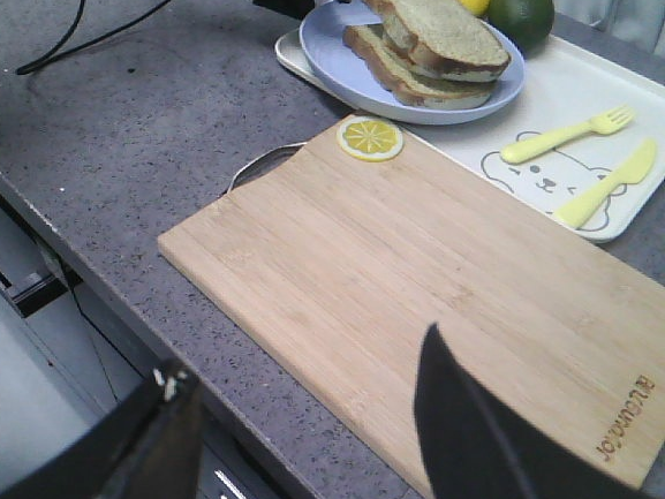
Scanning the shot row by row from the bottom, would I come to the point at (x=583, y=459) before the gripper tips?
Yes.
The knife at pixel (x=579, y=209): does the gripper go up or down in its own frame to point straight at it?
It's down in the gripper's frame.
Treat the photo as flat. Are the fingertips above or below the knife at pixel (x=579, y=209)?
The fingertips appear below the knife at pixel (x=579, y=209) in the photo.
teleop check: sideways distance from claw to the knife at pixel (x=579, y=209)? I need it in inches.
9.1 inches right or so.
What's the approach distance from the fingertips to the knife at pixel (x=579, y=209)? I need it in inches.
It's 14.0 inches.
